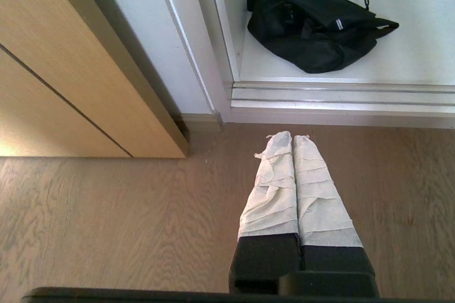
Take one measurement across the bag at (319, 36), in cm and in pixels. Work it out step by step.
Real span ≈ 39.2 cm
Endpoints: (253, 36), (384, 36)
Span in the image = 384 − 253 = 131 px
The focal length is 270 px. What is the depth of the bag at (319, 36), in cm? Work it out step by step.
Distance = focal length × real span / span in the image = 270 × 39.2 / 131 = 80.8 cm
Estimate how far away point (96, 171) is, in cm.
80.0
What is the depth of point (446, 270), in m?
0.638
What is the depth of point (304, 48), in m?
0.735
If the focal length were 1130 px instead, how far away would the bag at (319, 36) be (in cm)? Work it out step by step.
Distance = focal length × real span / span in the image = 1130 × 39.2 / 131 = 338.1 cm
